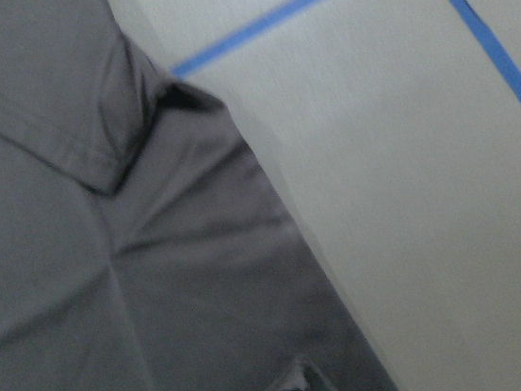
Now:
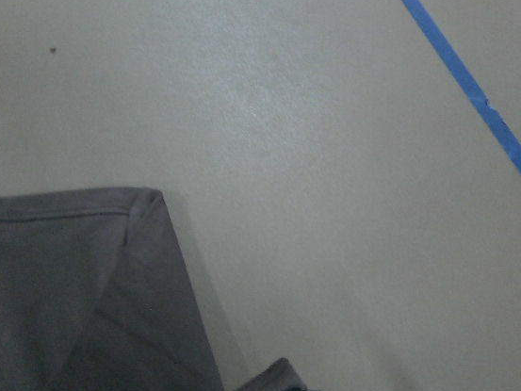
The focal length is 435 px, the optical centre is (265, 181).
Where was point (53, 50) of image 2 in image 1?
out of view
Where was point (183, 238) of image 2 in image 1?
out of view
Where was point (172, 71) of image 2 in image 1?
out of view
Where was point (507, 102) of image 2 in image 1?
out of view
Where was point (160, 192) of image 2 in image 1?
out of view
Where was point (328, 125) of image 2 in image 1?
out of view
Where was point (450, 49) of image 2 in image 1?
out of view
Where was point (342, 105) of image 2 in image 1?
out of view
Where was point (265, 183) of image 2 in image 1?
out of view
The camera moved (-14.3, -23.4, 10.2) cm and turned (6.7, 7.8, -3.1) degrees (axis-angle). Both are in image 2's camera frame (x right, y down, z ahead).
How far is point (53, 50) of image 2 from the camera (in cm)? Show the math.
Match in image 1: out of view, so can't triangulate
Estimated depth ≈ 27.0 cm
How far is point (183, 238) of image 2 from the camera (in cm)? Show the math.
Match in image 1: out of view, so can't triangulate
Estimated depth ≈ 23.1 cm
